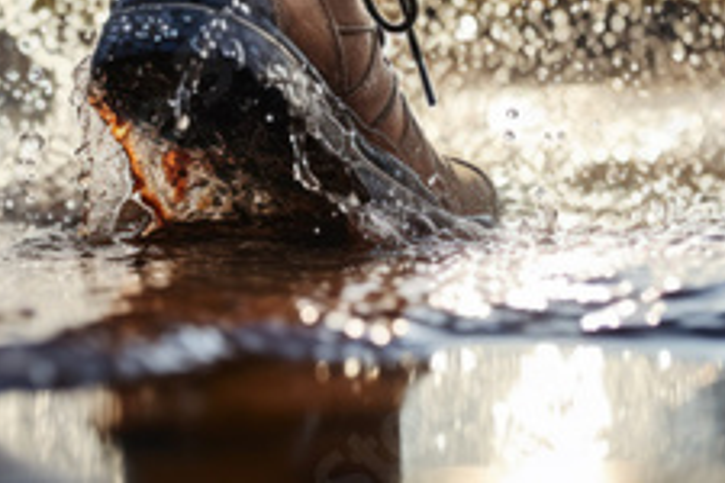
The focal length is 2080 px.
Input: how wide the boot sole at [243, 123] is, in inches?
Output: Roughly 3.8 in.
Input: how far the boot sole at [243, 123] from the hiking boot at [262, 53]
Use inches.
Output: Around 1.4 in, point to point.
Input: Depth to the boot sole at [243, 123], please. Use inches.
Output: The camera is 39.1 in from the boot sole at [243, 123].
